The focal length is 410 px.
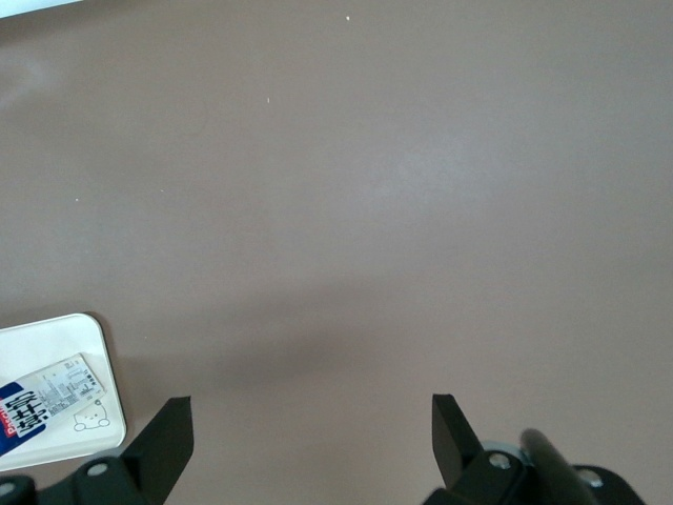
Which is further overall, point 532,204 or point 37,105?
point 37,105

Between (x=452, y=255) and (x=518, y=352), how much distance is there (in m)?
0.169

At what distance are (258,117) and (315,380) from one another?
1.282 feet

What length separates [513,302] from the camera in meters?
0.571

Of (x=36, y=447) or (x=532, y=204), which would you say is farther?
(x=36, y=447)

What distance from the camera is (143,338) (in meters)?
0.617

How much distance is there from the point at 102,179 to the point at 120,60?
0.175 metres

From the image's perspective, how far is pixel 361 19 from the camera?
1.829 feet

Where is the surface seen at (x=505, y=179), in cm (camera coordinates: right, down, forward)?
(22.9, -10.3, 55.9)

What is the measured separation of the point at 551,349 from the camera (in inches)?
22.51

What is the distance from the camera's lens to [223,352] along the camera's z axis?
60.9 centimetres

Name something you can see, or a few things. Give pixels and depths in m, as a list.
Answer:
- milk (42, 400): 0.534 m
- tray (53, 331): 0.620 m

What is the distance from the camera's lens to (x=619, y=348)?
22.22 inches

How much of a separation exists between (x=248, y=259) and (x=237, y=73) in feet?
0.874

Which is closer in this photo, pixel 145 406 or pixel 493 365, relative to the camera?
pixel 493 365

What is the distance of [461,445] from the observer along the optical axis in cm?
11.4

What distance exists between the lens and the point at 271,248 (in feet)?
1.942

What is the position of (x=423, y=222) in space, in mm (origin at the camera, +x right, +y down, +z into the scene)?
(118, -44, 573)
